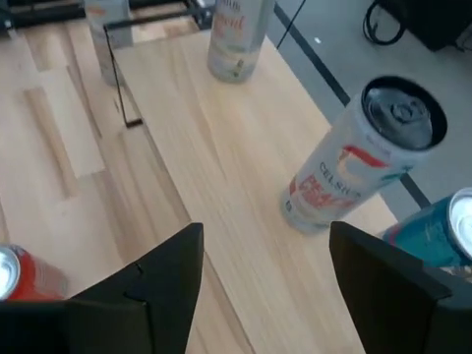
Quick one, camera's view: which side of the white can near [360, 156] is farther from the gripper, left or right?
right
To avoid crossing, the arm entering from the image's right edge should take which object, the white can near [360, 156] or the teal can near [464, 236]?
the teal can
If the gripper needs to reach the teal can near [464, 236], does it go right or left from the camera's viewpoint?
right
